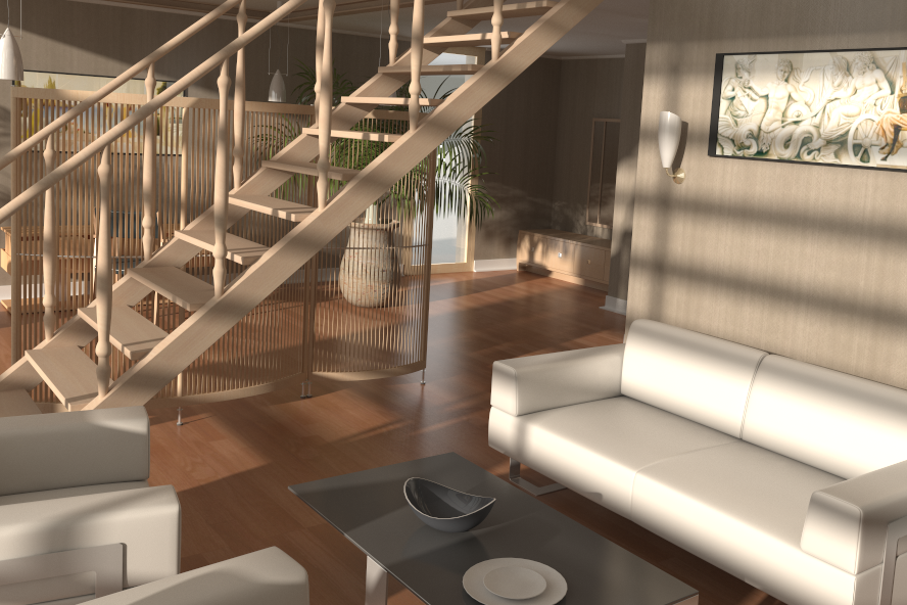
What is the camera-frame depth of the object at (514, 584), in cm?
255.2
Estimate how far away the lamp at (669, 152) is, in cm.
447.5
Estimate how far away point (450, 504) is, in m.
2.85
